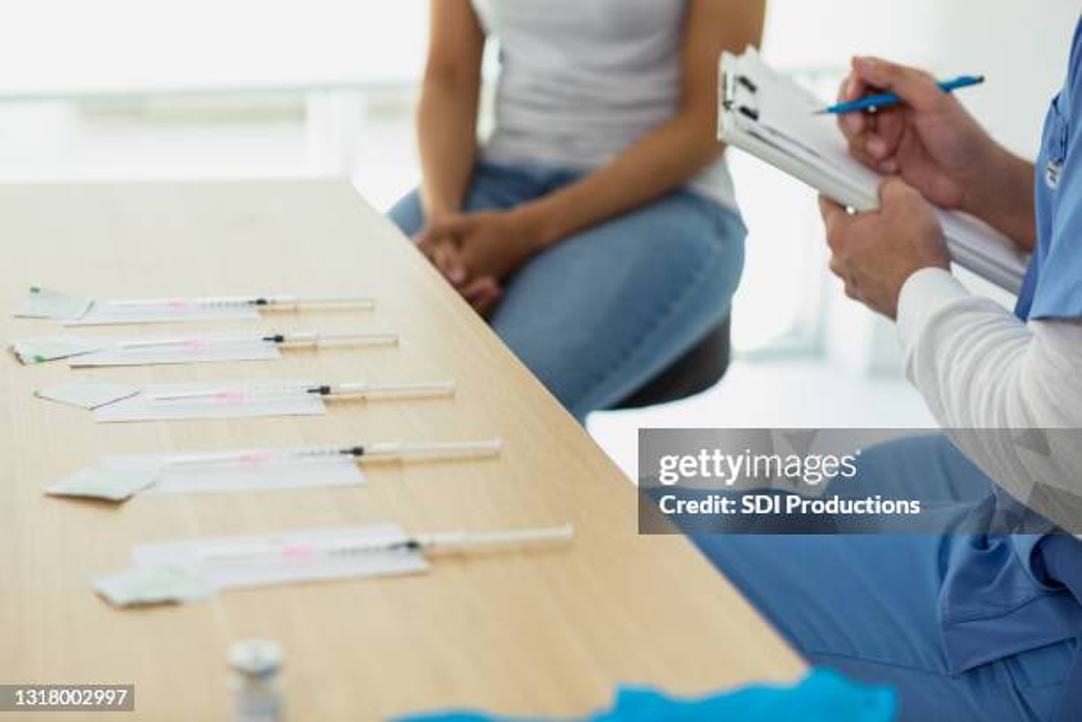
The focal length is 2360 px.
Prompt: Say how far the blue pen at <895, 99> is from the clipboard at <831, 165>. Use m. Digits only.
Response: 0.12

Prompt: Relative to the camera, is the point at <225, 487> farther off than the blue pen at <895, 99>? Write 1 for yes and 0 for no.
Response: 0

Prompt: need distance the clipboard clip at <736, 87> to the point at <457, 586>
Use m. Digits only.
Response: 0.62

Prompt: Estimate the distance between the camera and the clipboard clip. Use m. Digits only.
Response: 1.85

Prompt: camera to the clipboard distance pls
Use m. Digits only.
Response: 1.84

